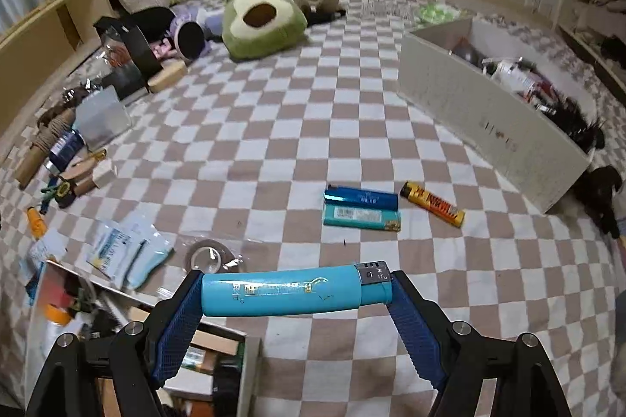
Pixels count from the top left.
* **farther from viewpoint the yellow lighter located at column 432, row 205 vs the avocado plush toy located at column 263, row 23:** avocado plush toy
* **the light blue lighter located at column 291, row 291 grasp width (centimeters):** 2
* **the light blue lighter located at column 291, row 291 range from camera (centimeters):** 10
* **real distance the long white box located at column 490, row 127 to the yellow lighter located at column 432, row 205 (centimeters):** 14
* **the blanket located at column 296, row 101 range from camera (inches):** 15
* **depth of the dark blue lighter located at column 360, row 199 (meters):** 0.28
